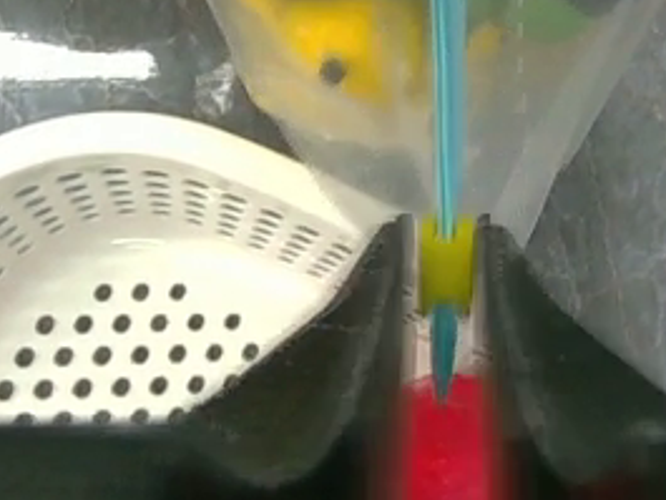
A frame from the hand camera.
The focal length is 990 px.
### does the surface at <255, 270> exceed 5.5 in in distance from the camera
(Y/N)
Y

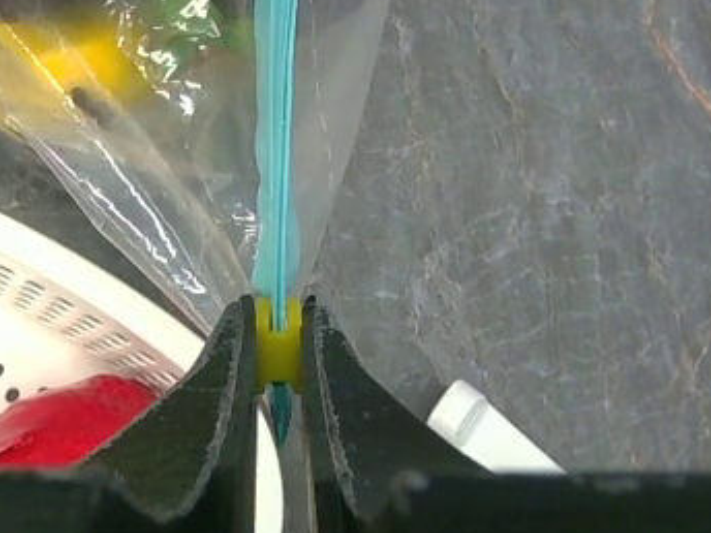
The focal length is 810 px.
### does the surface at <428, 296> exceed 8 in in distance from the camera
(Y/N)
Y

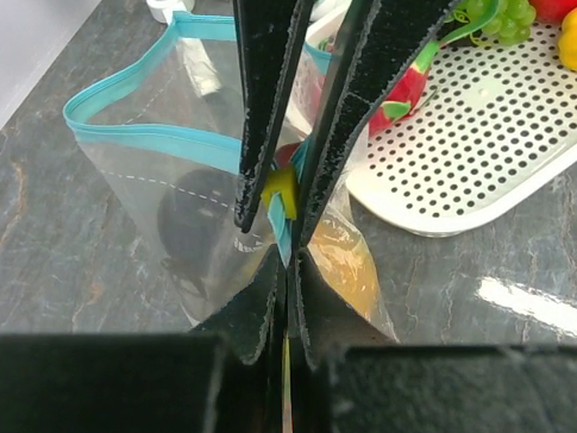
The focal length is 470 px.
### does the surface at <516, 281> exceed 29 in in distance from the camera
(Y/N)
N

